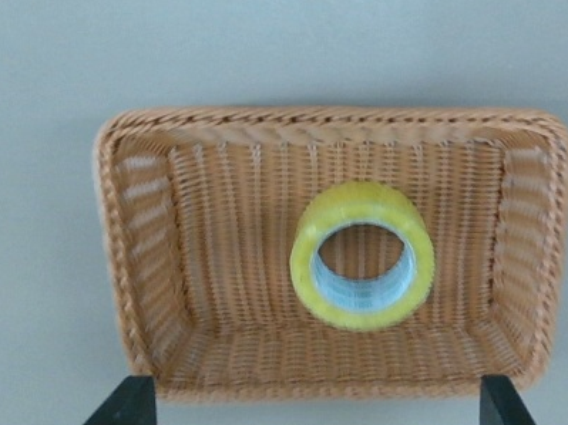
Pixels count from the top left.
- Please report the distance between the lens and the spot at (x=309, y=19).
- ~16.2 inches
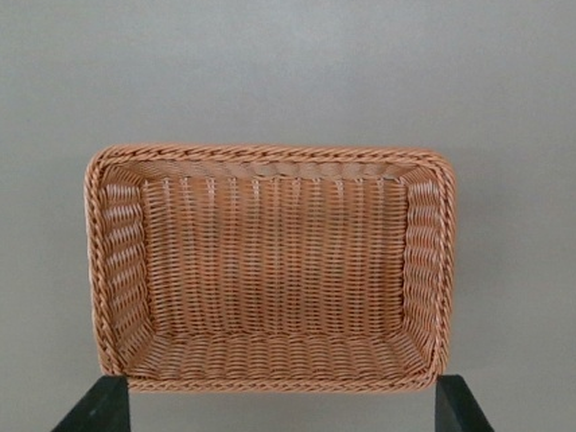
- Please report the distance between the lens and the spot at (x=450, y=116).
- ~20.5 inches
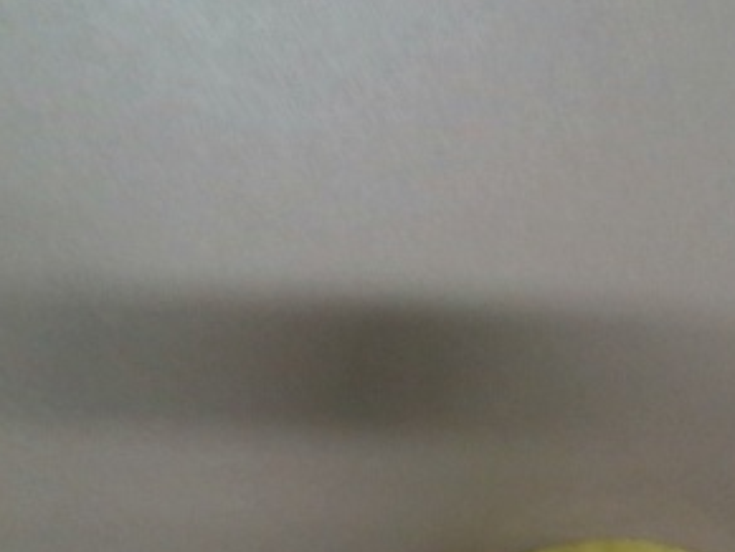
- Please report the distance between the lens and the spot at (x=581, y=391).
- ~9.0 inches
